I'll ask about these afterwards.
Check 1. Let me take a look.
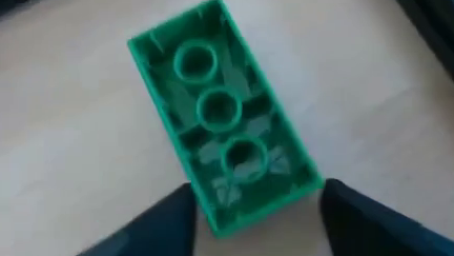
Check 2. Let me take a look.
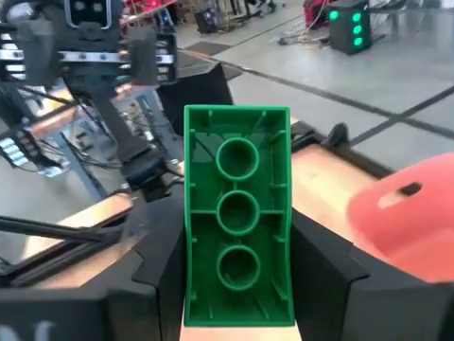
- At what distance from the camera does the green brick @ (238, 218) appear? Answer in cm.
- I'd say 9.5 centimetres.
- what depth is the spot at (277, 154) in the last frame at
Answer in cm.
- It's 10.0 centimetres away.
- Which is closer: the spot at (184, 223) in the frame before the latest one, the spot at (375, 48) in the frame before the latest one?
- The spot at (184, 223) in the frame before the latest one is closest.
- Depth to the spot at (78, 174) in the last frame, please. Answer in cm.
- That's 177.3 centimetres.
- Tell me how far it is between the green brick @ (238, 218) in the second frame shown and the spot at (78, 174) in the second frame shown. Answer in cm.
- I get 190.5 centimetres.
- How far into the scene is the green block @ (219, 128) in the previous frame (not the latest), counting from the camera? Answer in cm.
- About 9.5 centimetres from the camera.
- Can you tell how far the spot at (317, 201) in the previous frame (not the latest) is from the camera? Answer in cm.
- Roughly 10.3 centimetres.
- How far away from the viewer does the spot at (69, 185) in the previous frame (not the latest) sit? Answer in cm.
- Depth: 11.0 centimetres.
